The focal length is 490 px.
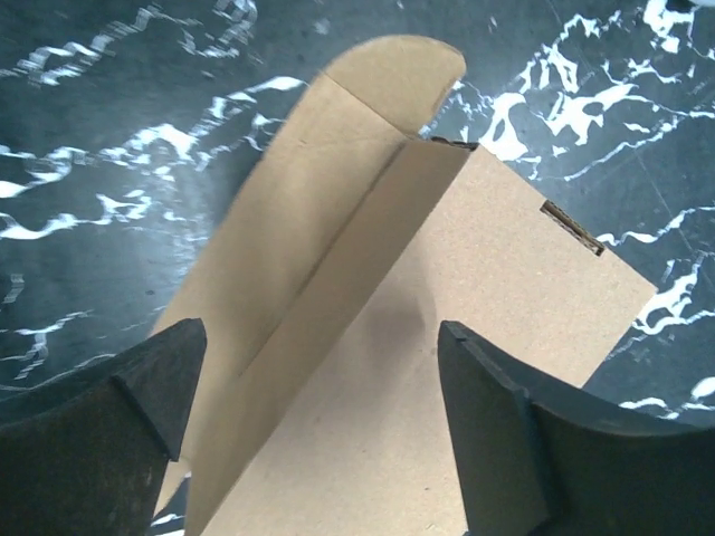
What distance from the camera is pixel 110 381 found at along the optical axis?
0.091 m

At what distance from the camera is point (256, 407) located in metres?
0.188

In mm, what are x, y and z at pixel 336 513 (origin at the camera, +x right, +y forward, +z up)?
(-8, 178, -91)

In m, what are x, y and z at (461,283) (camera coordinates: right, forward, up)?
(0.034, 0.161, -0.005)

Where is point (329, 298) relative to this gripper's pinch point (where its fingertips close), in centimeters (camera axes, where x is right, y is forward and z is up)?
(0.2, 3.6, 0.7)

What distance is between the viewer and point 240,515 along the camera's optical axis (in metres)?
0.170

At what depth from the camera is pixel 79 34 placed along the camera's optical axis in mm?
180

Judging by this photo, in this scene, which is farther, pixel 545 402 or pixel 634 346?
pixel 634 346

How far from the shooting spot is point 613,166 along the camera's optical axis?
0.219m

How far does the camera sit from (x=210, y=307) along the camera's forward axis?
8.22 inches

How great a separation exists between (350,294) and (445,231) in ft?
0.131

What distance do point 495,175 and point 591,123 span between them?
8.9cm

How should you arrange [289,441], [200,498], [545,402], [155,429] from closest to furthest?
1. [545,402]
2. [155,429]
3. [289,441]
4. [200,498]

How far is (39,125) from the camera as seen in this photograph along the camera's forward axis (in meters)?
0.185

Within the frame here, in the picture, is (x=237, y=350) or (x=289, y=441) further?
(x=237, y=350)

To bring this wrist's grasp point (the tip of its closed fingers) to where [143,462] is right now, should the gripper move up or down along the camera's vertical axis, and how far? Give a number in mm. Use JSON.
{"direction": "down", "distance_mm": 23}

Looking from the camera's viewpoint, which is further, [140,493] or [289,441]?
[289,441]

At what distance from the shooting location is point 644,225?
0.228 meters

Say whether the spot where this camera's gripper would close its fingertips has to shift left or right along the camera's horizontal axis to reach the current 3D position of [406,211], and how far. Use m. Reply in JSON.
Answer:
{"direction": "right", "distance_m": 0.029}

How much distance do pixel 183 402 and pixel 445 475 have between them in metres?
0.105

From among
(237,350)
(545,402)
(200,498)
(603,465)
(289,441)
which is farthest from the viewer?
(237,350)

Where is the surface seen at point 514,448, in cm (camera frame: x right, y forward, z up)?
(2.8, 8.6, -3.2)

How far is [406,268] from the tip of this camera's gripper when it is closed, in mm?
35

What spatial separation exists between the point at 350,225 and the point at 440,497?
113 millimetres

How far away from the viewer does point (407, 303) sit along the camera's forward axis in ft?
0.526

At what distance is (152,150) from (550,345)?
0.169 meters
